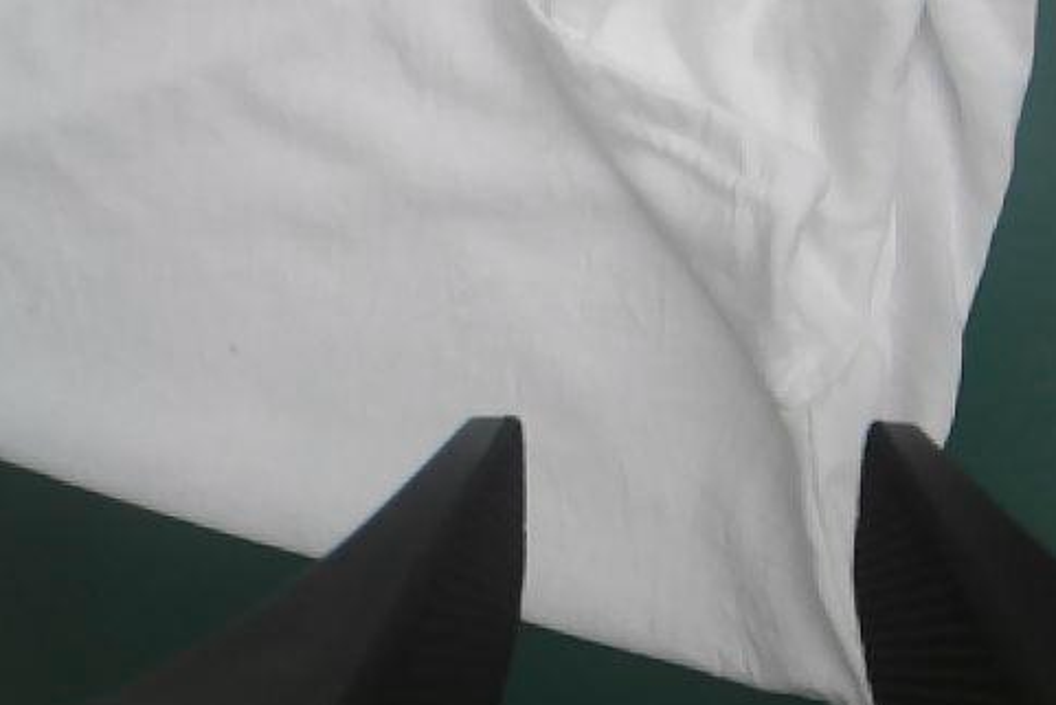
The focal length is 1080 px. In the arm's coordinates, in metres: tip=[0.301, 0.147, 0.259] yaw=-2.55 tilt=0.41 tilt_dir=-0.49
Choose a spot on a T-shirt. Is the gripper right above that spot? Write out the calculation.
T-shirt: at (563, 82)
Going straight down, the gripper lands at: (809, 336)
Error right in the picture ≈ -0.069 m
Error up in the picture ≈ 0.068 m
Picture right, in the arm's axes = (cos(yaw), sin(yaw)) = (cos(-2.55), sin(-2.55)) = (-0.830, -0.558)
Picture up, in the arm's axes = (-sin(yaw), cos(yaw)) = (0.558, -0.830)
Move = error right × picture right + error up × picture up = -0.069 × (-0.830, -0.558) + 0.068 × (0.558, -0.830) = (0.095, -0.018) m
Target = tip + move = (0.301, 0.147) + (0.095, -0.018) = (0.396, 0.129) m
Distance to move = √(0.095² + (-0.018)²) = 0.097 m
Lined up (within 0.02 m)? 0.097 ≥ 0.02, so no
